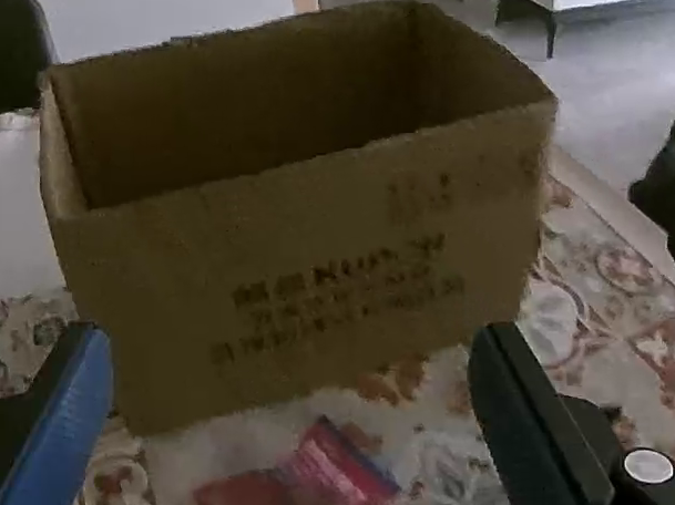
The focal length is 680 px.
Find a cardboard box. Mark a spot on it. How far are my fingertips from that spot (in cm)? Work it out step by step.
Where the fingertips would meet: at (288, 336), depth ~ 13.1 cm
Cardboard box: at (300, 203), depth ~ 27.4 cm
Forward = object depth - fingertip depth = 27.4 - 13.1 = 14.3 cm
Right of the fingertips ~ 0.5 cm
Down from the fingertips ~ -1.7 cm
Distance = sqrt(forward**2 + right**2 + down**2) = sqrt(14.3**2 + 0.5**2 + (-1.7)**2) = 14.4 cm
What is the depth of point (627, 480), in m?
0.070
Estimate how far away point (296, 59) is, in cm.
40.1
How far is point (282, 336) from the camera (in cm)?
31.5
